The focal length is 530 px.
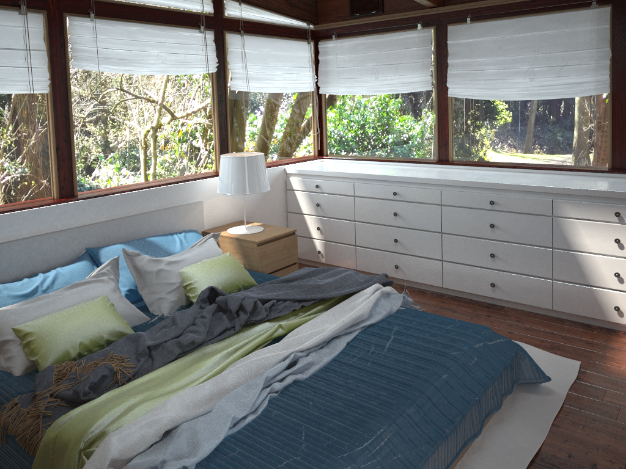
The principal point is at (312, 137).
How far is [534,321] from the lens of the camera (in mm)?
3491

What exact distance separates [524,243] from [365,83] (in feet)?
6.83

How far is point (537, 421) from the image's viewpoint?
2.41 meters

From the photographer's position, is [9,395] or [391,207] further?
[391,207]

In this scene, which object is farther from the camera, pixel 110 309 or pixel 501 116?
pixel 501 116

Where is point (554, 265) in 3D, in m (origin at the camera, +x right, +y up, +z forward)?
(1.58, -0.84, 3.50)

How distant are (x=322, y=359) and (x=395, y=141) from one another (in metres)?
2.86

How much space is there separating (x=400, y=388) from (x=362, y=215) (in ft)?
7.42

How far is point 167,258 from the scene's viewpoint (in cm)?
332

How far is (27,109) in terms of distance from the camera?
3.26 m

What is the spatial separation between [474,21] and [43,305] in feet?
12.1

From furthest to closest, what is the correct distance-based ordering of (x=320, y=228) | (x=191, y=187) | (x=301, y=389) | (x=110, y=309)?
(x=320, y=228) → (x=191, y=187) → (x=110, y=309) → (x=301, y=389)

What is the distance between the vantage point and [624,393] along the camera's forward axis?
8.61 ft

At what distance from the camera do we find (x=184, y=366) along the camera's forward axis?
7.49ft

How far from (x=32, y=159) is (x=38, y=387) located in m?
1.54

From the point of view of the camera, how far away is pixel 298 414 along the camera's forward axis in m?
2.02

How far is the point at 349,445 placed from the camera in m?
1.83

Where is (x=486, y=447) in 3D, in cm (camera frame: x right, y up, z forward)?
(73, -130, 223)

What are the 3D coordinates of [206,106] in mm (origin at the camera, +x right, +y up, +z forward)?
(-871, 255, 4355)

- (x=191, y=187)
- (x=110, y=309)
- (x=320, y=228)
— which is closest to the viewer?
(x=110, y=309)

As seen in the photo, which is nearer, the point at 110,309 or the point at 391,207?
the point at 110,309

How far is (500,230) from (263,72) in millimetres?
2418

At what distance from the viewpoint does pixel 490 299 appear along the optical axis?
12.5ft
